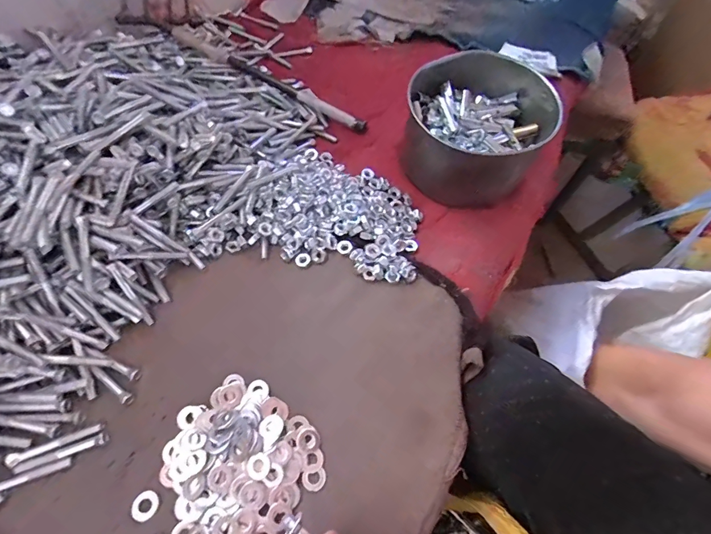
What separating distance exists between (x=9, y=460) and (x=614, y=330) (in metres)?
0.794

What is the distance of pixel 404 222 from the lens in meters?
0.361

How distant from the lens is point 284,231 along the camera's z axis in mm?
346

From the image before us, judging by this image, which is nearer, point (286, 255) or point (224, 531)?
point (224, 531)

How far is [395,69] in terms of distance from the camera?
49.0 centimetres

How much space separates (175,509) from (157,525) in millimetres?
13

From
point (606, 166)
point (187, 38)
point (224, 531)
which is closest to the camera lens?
point (224, 531)

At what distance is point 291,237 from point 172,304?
0.386ft

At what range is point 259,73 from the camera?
1.476 ft

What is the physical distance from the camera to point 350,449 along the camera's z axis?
273mm

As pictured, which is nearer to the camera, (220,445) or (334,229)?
(220,445)

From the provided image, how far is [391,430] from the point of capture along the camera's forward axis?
276mm

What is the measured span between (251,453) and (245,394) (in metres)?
0.042

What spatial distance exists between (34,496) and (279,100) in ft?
1.346

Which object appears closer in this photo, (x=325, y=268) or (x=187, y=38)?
(x=325, y=268)

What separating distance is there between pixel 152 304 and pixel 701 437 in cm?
44.8

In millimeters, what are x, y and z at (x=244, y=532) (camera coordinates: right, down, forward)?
(-72, 173, 244)

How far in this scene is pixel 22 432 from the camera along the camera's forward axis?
0.854 ft

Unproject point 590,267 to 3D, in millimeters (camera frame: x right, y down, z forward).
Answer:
(564, 2, 899)

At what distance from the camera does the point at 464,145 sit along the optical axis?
1.202 ft

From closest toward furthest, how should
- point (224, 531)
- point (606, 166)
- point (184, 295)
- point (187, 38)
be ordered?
point (224, 531) → point (184, 295) → point (187, 38) → point (606, 166)

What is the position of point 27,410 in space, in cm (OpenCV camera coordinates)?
(-23.6, 10.3, 26.9)

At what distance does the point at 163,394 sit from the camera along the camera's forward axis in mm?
287
